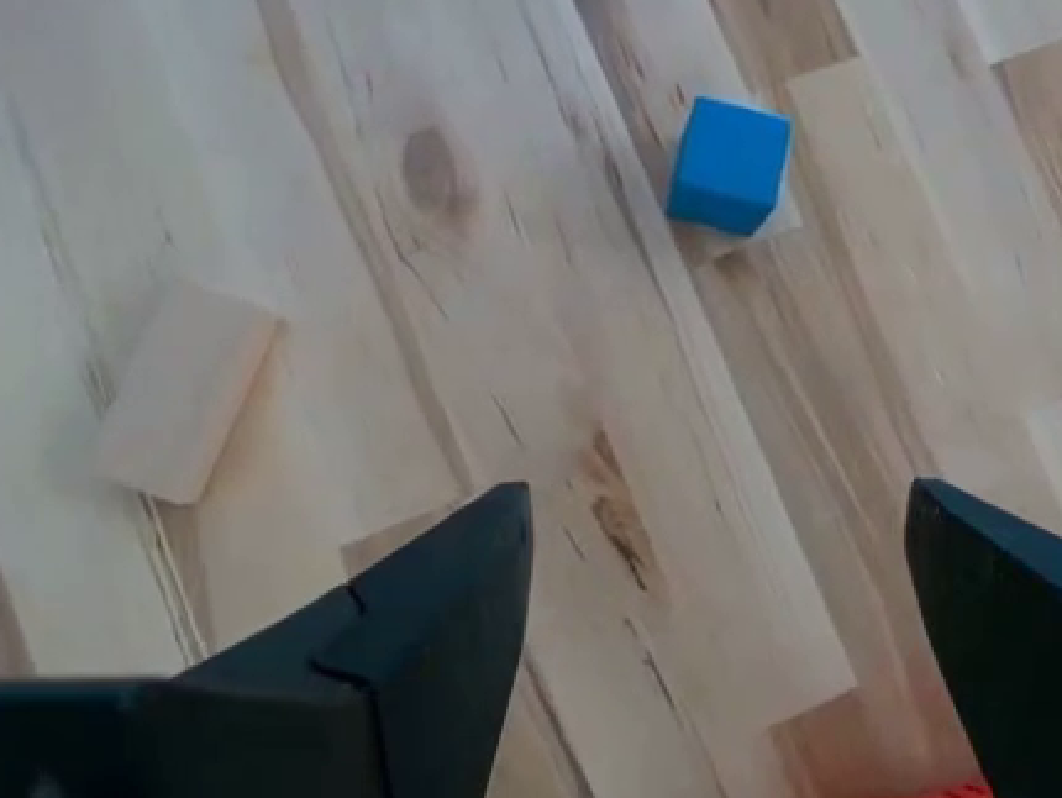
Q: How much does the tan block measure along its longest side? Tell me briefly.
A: Around 61 millimeters long.
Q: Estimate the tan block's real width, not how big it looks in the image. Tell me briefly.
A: Around 34 millimeters across.
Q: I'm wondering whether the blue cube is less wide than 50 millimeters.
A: yes
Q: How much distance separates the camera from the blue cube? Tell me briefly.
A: Roughly 240 millimeters from the viewpoint.
